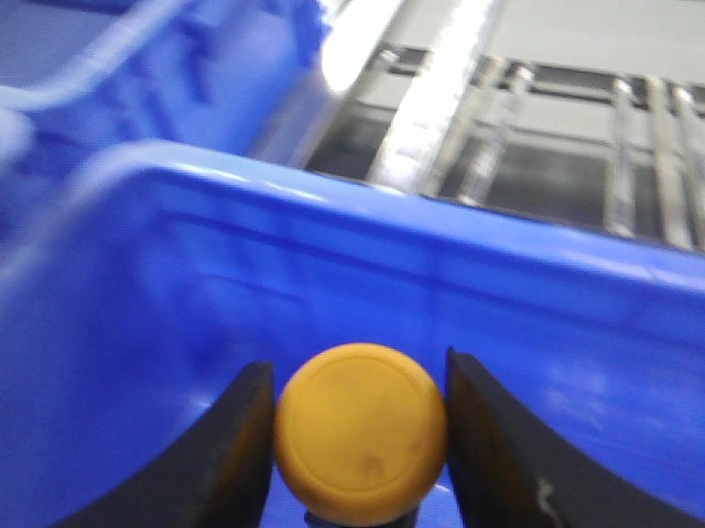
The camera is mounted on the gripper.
Is the surface at (230, 163) farther from the camera than the surface at (542, 279), or is it the other way around? -> the surface at (230, 163)
Is the surface at (358, 326) farther from the camera than the surface at (88, 235), or is it the other way around? -> the surface at (358, 326)
Is the surface at (249, 252) farther from the camera than the surface at (221, 117), or is it the other way around? -> the surface at (221, 117)
How distant is the surface at (221, 117) from the surface at (249, 252)? Spell it out. -> eighteen centimetres
How far does the surface at (88, 235) sit from the surface at (416, 303)? Spell it out. -> thirteen centimetres
does the surface at (416, 303) exceed 11 centimetres in distance from the camera -> yes
Any idea how far the surface at (542, 279) is from the surface at (230, 163)? Spell it out. -> twelve centimetres
